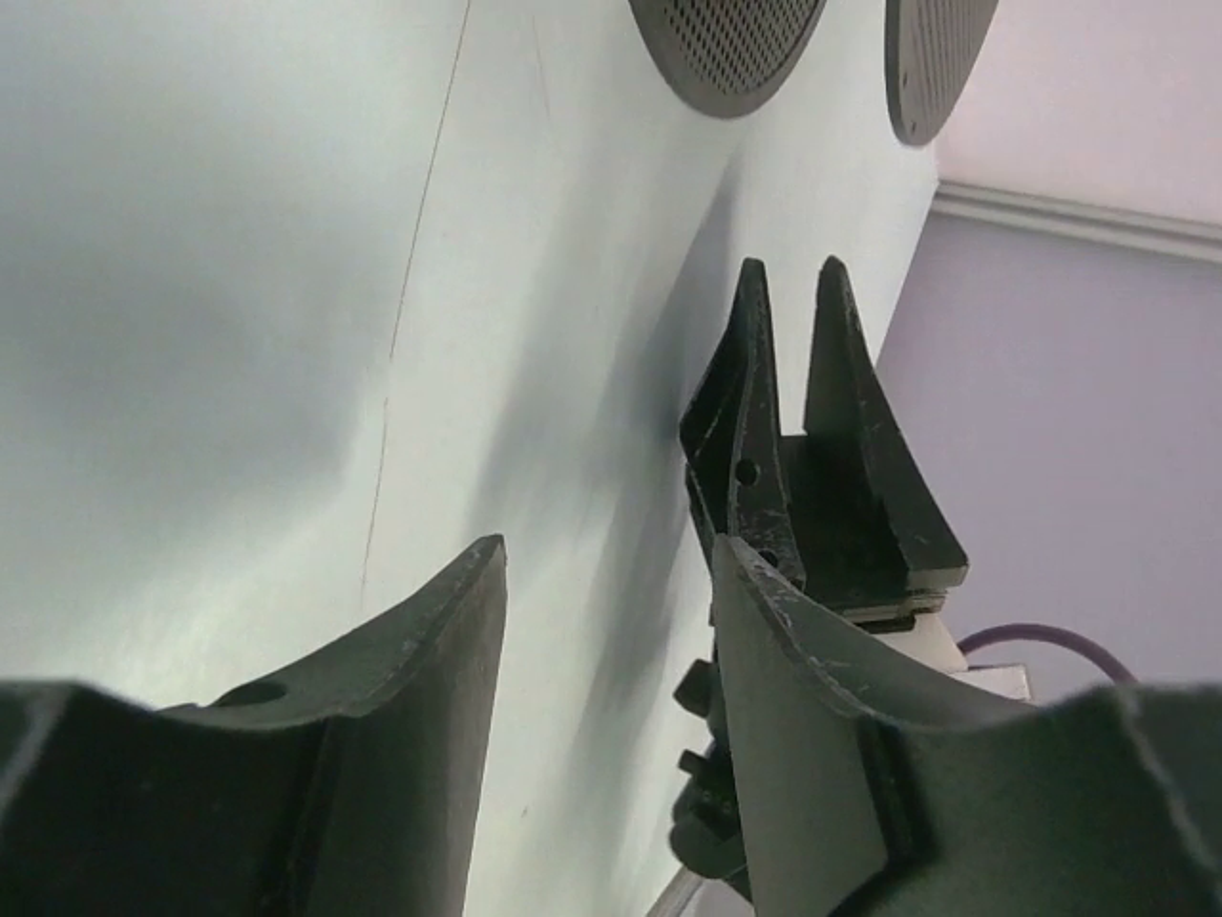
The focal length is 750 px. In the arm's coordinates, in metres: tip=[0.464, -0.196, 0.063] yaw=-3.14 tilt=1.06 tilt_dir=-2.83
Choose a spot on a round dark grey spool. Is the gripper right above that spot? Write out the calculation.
Round dark grey spool: pixel (722, 52)
Spot straight below the gripper: (428, 470)
Error right in the image ≈ 0.145 m
Error up in the image ≈ 0.069 m
Image right, in the arm's axes = (cos(yaw), sin(yaw)) = (cos(-3.14), sin(-3.14)) = (-1.000, -0.002)
Image up, in the arm's axes = (-sin(yaw), cos(yaw)) = (0.002, -1.000)
Move = error right * image right + error up * image up = 0.145 * (-1.000, -0.002) + 0.069 * (0.002, -1.000) = (-0.145, -0.069) m
Target = tip + move = (0.464, -0.196) + (-0.145, -0.069) = (0.319, -0.265) m
Length of the move = sqrt((-0.145)^2 + (-0.069)^2) = 0.161 m
Lined up (within 0.02 m)? 0.161 >= 0.02, so no
